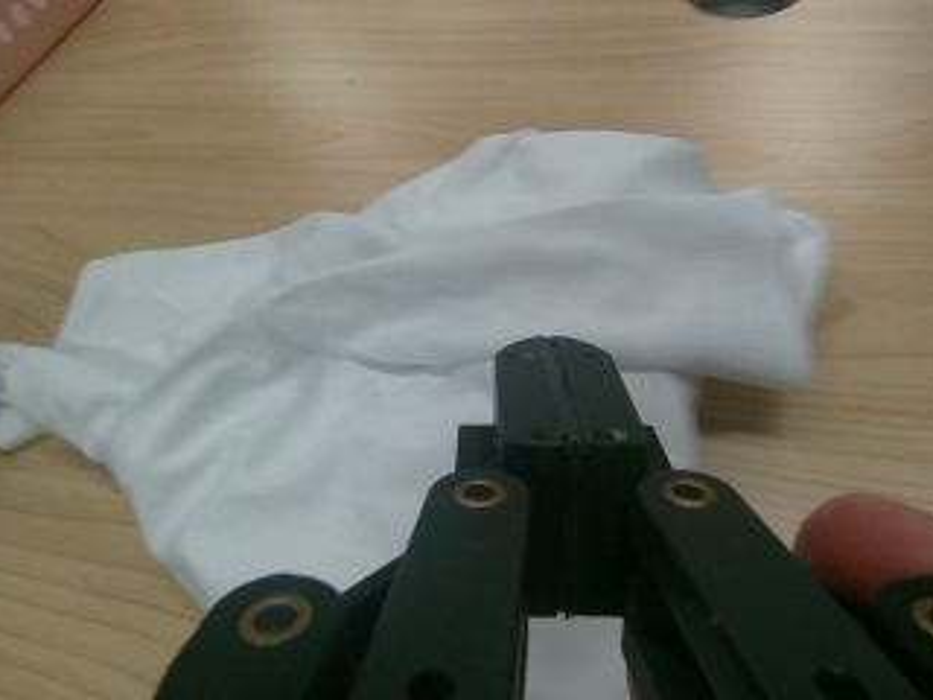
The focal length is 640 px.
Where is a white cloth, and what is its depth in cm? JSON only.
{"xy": [260, 371], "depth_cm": 18.0}
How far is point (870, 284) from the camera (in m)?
0.176
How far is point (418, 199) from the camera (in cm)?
20.5
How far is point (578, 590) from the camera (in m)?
0.080
